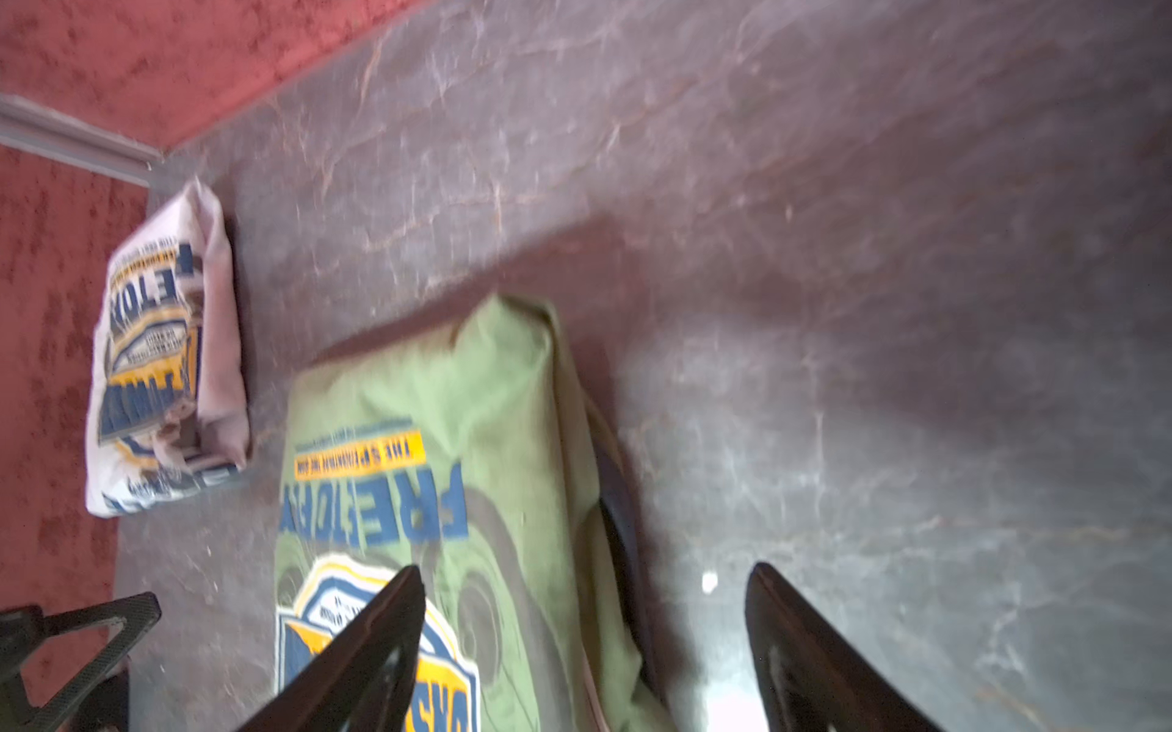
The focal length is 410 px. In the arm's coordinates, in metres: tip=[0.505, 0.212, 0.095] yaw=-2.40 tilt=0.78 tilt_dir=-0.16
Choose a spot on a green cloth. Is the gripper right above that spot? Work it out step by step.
Green cloth: at (437, 471)
Where the gripper would land: (678, 515)
Offset right in the picture ≈ -0.085 m
Offset up in the picture ≈ 0.015 m
Picture right, in the arm's axes = (cos(yaw), sin(yaw)) = (cos(-2.40), sin(-2.40)) = (-0.737, -0.675)
Picture up, in the arm's axes = (-sin(yaw), cos(yaw)) = (0.675, -0.737)
Move = offset right · picture right + offset up · picture up = -0.085 · (-0.737, -0.675) + 0.015 · (0.675, -0.737) = (0.073, 0.046) m
New position = tip + move = (0.505, 0.212) + (0.073, 0.046) = (0.578, 0.258) m
Distance to move = √(0.073² + 0.046²) = 0.086 m
Lined up (within 0.02 m)? 0.086 ≥ 0.02, so no
